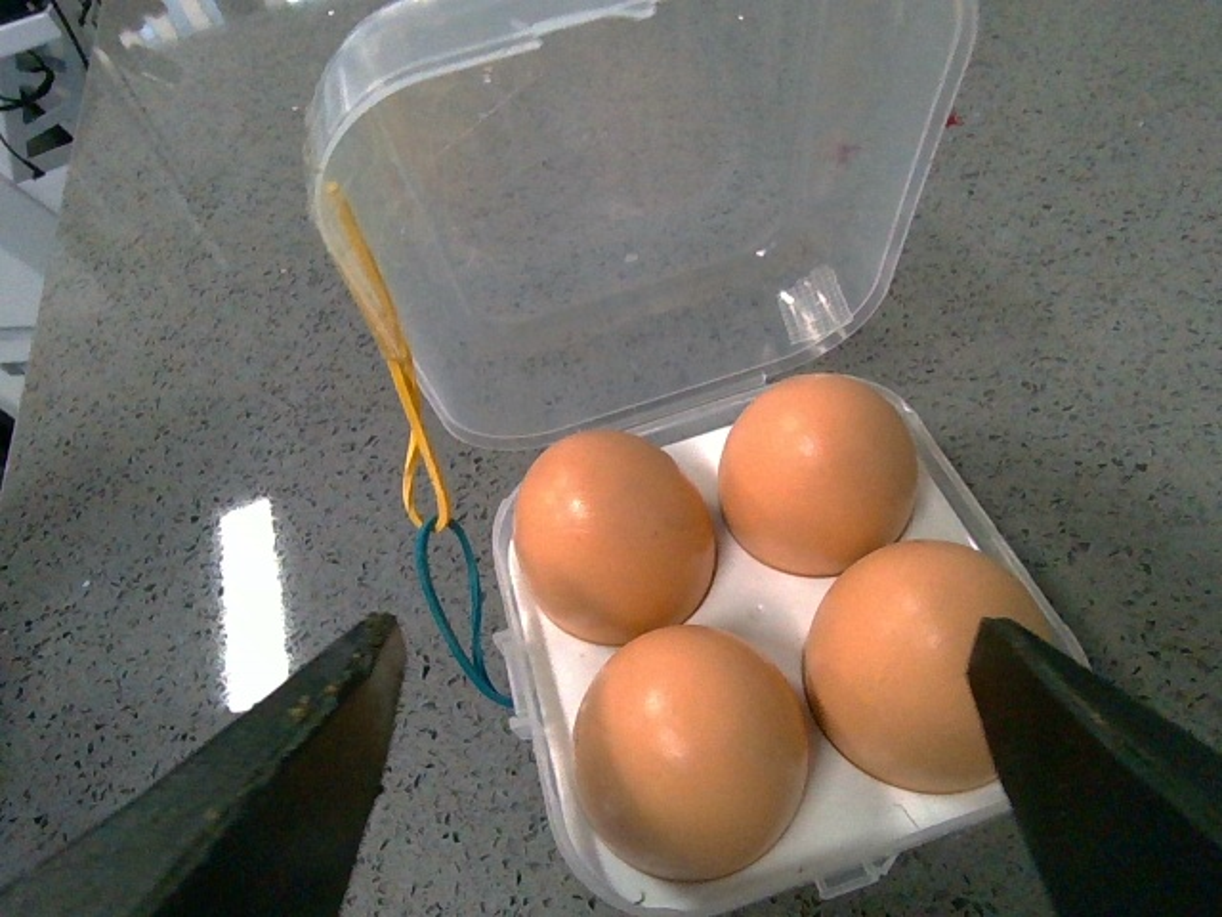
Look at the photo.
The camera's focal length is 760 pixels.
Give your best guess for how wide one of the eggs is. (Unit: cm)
3.8
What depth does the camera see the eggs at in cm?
12.4
